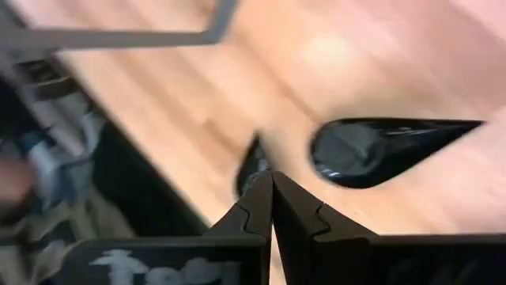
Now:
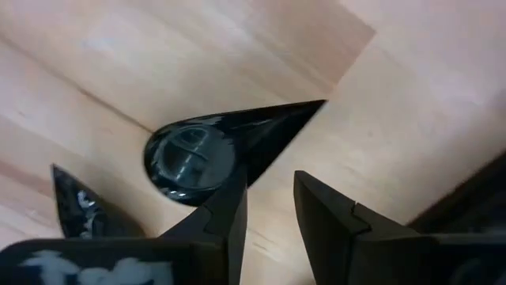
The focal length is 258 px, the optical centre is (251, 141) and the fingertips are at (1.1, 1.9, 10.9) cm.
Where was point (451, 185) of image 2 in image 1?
out of view
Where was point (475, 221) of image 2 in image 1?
out of view
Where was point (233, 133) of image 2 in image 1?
[383, 136]
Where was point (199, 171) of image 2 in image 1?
[351, 160]
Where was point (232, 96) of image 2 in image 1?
[390, 106]
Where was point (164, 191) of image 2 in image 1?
[319, 168]
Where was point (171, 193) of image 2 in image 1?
[325, 171]
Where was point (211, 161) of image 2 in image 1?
[362, 154]
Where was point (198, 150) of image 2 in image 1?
[353, 144]
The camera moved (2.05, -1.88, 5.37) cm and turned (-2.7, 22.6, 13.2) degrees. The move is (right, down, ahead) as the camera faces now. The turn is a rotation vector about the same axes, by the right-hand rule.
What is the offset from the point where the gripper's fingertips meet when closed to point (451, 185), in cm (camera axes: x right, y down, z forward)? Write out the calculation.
Match in image 1: out of view, so can't triangulate
Estimated depth ≈ 12.0 cm
Right of the camera = (x - centre x) × depth / focal length = (451 - 251) × 12.0 / 258 = 9.3 cm
Down from the camera = (y - centre y) × depth / focal length = (185 - 141) × 12.0 / 258 = 2.0 cm
From the fingertips = (right, down, depth) - fingertips = (9.3, 2.0, 12.0) - (1.1, 1.9, 10.9) = (8.2, 0.1, 1.1) cm
Between the fingers? no
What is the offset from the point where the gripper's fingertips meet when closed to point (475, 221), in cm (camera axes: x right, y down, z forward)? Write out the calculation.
Match in image 1: out of view, so can't triangulate
Estimated depth ≈ 11.5 cm
Right of the camera = (x - centre x) × depth / focal length = (475 - 251) × 11.5 / 258 = 10.0 cm
Down from the camera = (y - centre y) × depth / focal length = (221 - 141) × 11.5 / 258 = 3.6 cm
From the fingertips = (right, down, depth) - fingertips = (10.0, 3.6, 11.5) - (1.1, 1.9, 10.9) = (8.9, 1.7, 0.6) cm
Between the fingers? no
